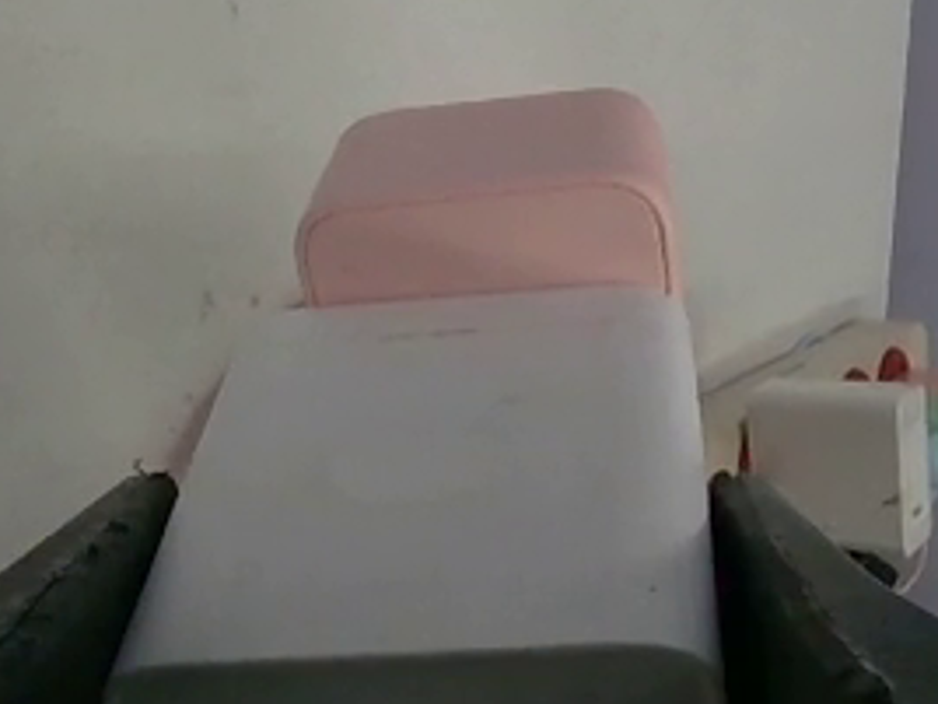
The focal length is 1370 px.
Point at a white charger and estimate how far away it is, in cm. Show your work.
Position in the image: (418, 660)
Opposite edges: (140, 608), (710, 579)
Span in the image = sqrt((710 - 140)^2 + (608 - 579)^2) = 571 px
Real span: about 4.9 cm
Depth = focal length * real span / span in the image = 1370 * 4.9 / 571 = 11.8 cm
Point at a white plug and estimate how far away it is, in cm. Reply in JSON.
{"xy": [838, 446], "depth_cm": 46.3}
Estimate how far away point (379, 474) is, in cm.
12.9
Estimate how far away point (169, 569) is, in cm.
12.1
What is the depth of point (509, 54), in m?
0.388
